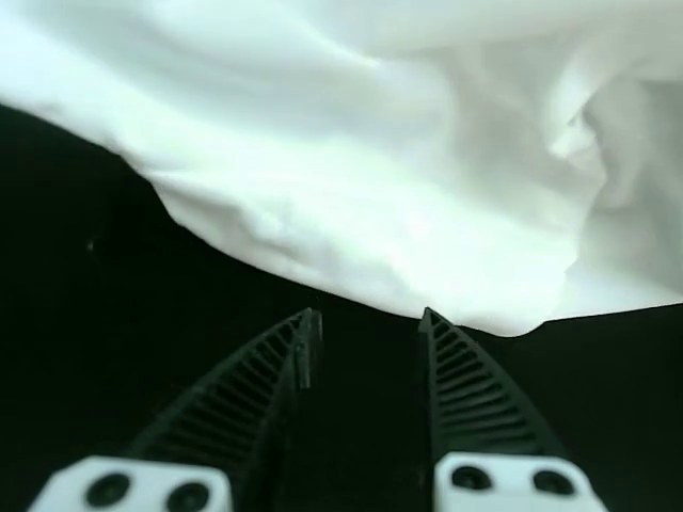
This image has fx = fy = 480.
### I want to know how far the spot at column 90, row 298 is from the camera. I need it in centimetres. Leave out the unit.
19.8

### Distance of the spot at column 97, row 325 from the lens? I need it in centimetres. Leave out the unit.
20.1

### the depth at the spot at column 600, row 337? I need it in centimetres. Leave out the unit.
19.9

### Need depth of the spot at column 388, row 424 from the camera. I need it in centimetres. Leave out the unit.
20.9

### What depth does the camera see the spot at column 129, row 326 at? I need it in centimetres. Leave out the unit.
20.1

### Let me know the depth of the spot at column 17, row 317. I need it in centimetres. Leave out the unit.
19.9

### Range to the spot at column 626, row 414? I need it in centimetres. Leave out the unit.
20.8

